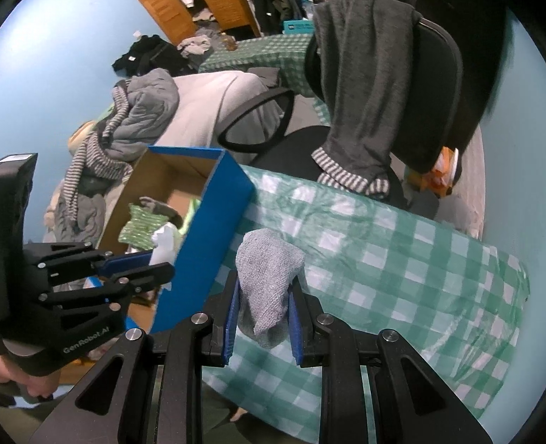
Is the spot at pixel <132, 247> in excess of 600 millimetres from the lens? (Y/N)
N
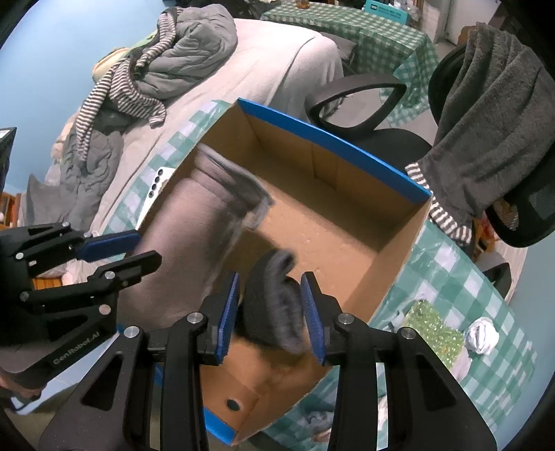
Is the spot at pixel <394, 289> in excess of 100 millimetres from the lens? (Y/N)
Y
